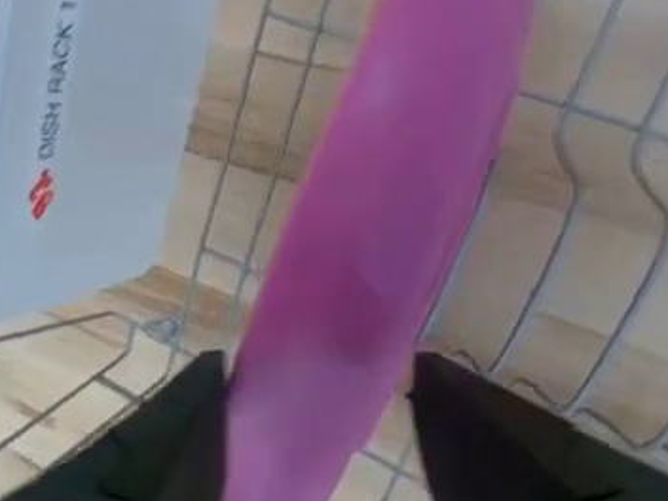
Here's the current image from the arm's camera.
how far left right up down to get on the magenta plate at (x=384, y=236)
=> 1.1 cm right; 2.3 cm up
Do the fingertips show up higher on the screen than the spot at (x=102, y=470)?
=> yes
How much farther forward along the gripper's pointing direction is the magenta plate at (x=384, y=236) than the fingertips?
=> 1.3 cm
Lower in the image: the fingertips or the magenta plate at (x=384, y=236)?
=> the fingertips
